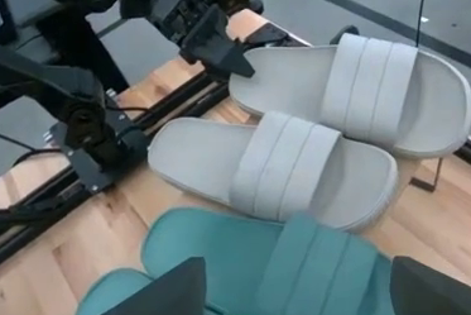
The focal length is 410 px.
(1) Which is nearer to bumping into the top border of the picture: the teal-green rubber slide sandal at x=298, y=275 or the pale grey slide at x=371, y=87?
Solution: the pale grey slide
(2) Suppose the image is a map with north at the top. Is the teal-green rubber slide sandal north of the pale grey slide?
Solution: no
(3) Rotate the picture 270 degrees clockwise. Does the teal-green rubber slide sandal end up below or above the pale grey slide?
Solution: below
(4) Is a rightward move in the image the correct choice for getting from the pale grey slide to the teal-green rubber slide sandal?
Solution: no
